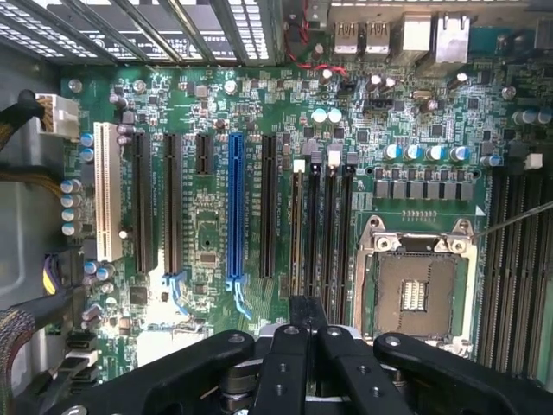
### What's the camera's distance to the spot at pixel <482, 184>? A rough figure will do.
Depth: 21 cm.

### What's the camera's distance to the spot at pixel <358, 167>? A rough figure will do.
Depth: 21 cm.

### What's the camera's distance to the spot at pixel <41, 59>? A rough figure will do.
Depth: 20 cm.

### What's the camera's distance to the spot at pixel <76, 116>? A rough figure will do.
Depth: 21 cm.

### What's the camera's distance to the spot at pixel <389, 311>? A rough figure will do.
Depth: 22 cm.

